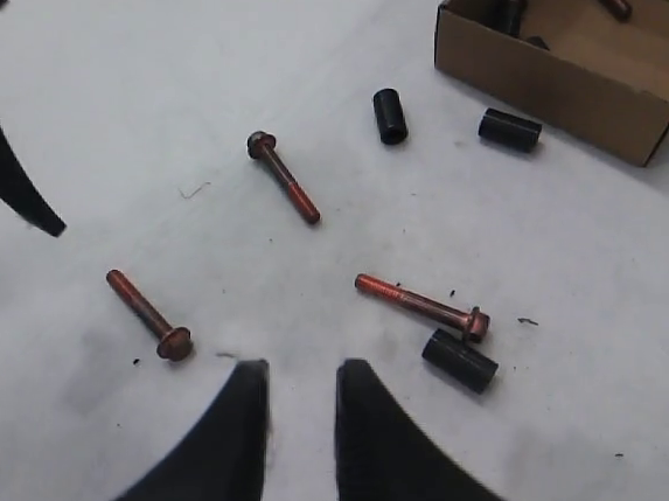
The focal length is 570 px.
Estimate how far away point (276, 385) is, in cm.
30.4
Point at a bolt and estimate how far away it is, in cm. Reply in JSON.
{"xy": [423, 306], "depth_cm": 30.6}
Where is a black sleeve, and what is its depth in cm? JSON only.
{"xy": [459, 361], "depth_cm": 28.4}
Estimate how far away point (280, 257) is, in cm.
34.2
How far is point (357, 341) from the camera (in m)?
0.311
